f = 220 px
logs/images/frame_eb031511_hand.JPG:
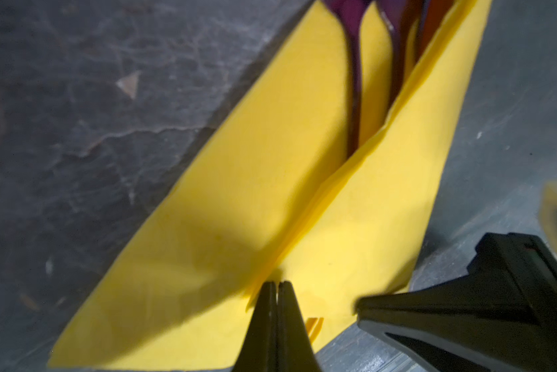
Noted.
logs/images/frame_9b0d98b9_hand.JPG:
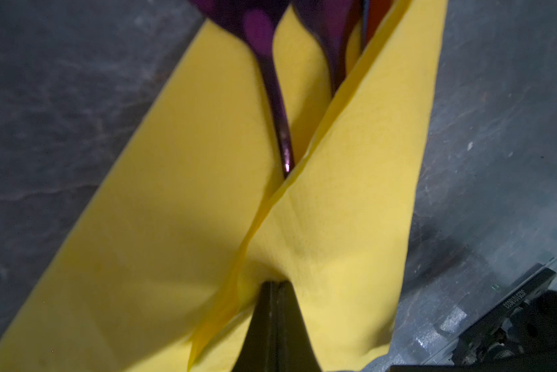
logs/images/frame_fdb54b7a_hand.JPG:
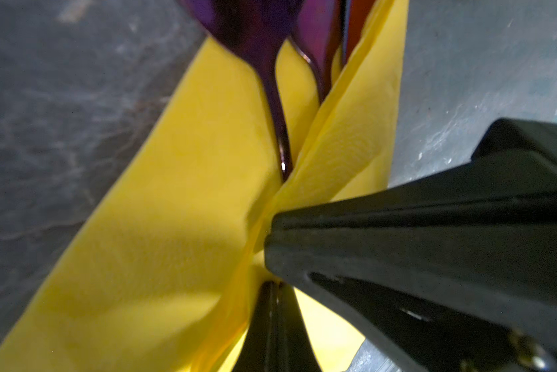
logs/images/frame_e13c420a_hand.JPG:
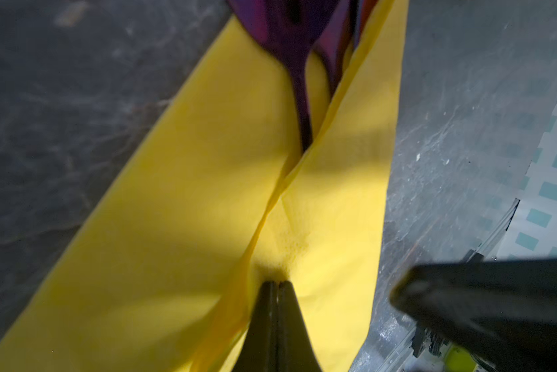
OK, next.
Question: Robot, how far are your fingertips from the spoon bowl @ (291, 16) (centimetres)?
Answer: 9.6 cm

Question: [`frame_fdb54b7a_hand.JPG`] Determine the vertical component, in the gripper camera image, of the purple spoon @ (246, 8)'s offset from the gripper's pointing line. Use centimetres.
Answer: 9.6 cm up

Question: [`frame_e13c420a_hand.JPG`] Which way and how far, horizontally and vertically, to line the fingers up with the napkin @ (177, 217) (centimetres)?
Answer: 2.7 cm to the left, 4.8 cm up

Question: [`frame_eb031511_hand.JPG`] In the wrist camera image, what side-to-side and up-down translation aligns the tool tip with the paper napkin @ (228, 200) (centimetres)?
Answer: 1.5 cm to the left, 4.4 cm up

